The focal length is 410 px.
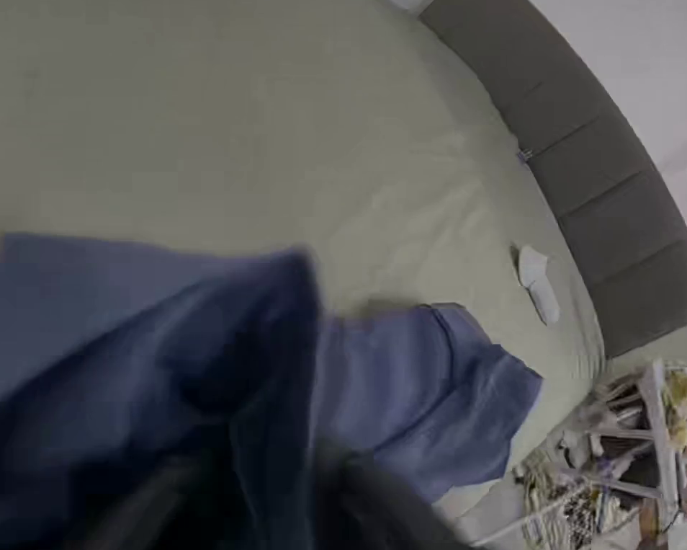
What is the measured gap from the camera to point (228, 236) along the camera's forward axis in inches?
9.54

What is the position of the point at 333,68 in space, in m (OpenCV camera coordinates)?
(-0.005, -0.255, 0.466)

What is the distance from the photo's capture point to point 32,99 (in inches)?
6.83

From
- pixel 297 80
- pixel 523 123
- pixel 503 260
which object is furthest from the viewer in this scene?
pixel 523 123

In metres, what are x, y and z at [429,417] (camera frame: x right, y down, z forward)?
(0.054, 0.086, 0.239)

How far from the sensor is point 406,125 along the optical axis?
53.3 centimetres

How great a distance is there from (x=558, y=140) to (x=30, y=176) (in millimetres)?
994

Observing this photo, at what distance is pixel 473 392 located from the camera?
25.4 centimetres

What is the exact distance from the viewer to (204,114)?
272mm

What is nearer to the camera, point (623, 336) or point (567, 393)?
point (567, 393)

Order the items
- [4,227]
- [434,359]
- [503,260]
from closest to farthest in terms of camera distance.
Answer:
[4,227], [434,359], [503,260]

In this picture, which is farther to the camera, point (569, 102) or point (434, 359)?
point (569, 102)

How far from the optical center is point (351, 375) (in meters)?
0.22

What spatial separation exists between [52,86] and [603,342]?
976mm

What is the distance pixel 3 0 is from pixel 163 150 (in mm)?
180

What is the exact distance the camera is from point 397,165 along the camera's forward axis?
460mm

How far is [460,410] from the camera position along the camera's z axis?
24.8 cm

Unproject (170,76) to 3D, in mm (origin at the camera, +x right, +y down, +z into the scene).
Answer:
(-125, -150, 262)

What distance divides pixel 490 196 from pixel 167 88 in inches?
21.15

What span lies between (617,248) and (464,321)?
701mm

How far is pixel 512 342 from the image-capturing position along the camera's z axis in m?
0.50

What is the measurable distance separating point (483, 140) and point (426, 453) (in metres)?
0.67

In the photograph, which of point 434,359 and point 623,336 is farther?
point 623,336
